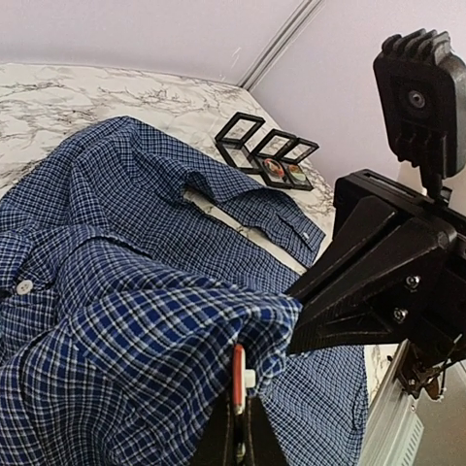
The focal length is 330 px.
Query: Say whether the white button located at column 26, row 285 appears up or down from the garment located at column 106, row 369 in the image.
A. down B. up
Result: B
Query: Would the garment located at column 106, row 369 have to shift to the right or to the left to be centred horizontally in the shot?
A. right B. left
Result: A
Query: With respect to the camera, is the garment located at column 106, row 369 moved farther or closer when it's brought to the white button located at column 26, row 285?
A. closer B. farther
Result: B
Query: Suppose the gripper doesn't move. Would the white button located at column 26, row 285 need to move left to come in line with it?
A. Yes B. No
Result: B
